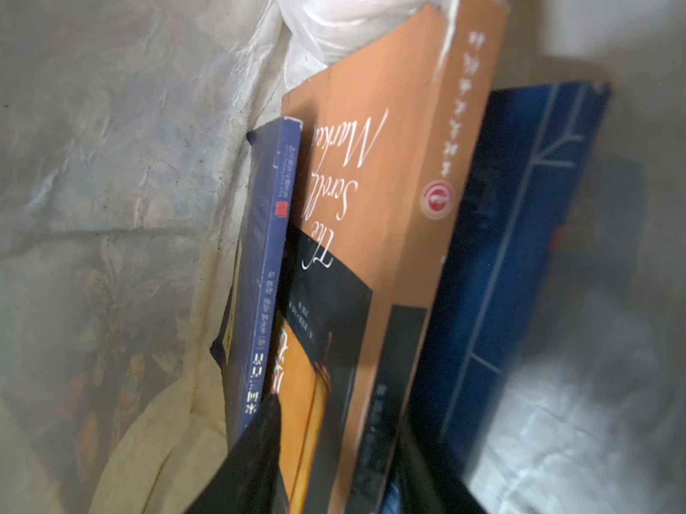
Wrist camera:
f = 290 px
The point at (455, 145) is at a depth of 64 millimeters.
The z-distance from the camera to the point at (187, 129) is 178 millimeters.
Of the point at (245, 91) and the point at (361, 272), the one sitting further away is the point at (245, 91).
